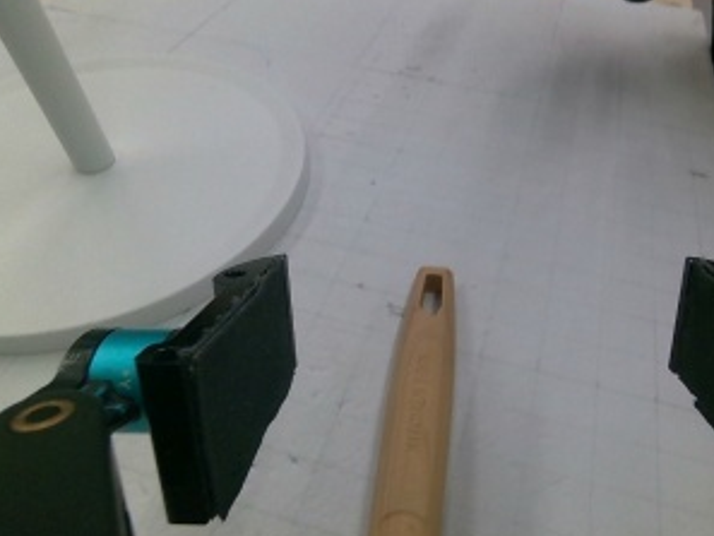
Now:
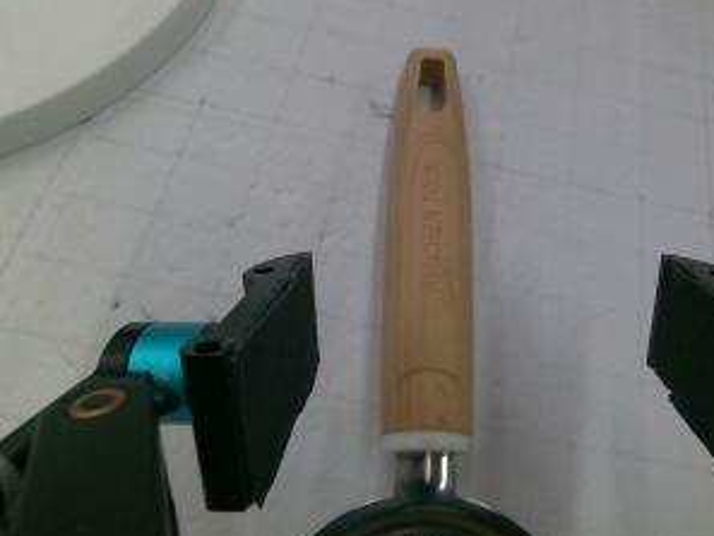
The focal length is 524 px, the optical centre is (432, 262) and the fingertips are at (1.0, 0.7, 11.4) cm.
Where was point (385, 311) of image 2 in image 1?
[379, 466]
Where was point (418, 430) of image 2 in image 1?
out of view
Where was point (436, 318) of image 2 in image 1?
[414, 473]
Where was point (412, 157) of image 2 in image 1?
[410, 348]
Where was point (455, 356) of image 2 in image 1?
[426, 505]
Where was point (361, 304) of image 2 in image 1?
[365, 459]
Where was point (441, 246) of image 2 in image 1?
[423, 417]
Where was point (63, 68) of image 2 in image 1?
[179, 276]
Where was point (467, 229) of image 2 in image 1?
[446, 405]
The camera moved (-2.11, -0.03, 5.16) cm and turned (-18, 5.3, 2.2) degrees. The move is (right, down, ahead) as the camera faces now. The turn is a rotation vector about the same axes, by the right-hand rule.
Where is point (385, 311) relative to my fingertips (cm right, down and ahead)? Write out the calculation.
Match in image 1: (379, 466)
Lens distortion: small
With the camera's turn undone = (379, 466) rotated by (18, -5.3, -2.2) degrees = (339, 296)
Disparity in x = 339 - 385 = -46 px
Pixels from centre = 339 - 432 = -93 px
Depth = (focal length · move right - pixels from centre · move ahead) / disparity = (524 · (-2.11) - (-93) · 5.16) / (-46) = (-1105.64 - (-479.88)) / (-46) = -625.76 / (-46) = 13.6 cm
Right of the camera = (x - centre x) · depth / focal length = (385 - 432) · 13.6 / 524 = -1.2 cm
Down from the camera = (y - centre y) · depth / focal length = (311 - 262) · 13.6 / 524 = 1.3 cm
Offset = (right, down, depth) - fingertips = (-1.2, 1.3, 13.6) - (1.0, 0.7, 11.4) = (-2.2, 0.6, 2.2) cm
If I closed now, would that point be between the fingertips? no
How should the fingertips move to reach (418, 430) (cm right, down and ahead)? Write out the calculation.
Match in image 1: out of view, so can't triangulate
Depth ≈ 11.4 cm
Right of the camera = (x - centre x) · depth / focal length = (418 - 432) · 11.4 / 524 = -0.3 cm
Down from the camera = (y - centre y) · depth / focal length = (430 - 262) · 11.4 / 524 = 3.7 cm
Offset = (right, down, depth) - fingertips = (-0.3, 3.7, 11.4) - (1.0, 0.7, 11.4) = (-1.3, 3.0, 0.0) cm
If I closed now, would that point be between the fingertips? no
